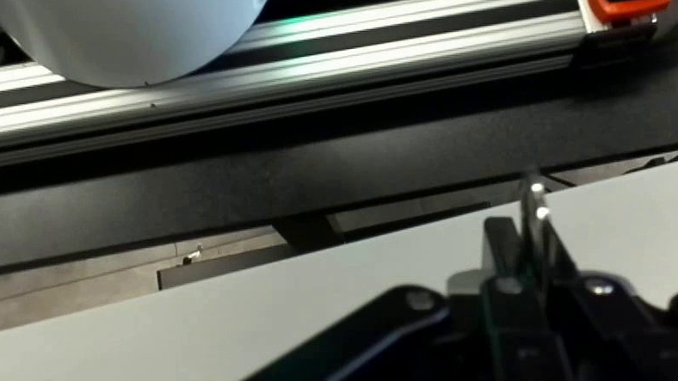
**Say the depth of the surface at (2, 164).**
Somewhere near 350 millimetres.

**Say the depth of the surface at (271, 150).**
Somewhere near 345 millimetres.

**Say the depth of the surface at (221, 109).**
Somewhere near 330 millimetres.

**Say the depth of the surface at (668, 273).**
Somewhere near 267 millimetres.

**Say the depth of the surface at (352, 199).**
Somewhere near 333 millimetres.

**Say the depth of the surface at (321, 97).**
Somewhere near 331 millimetres.

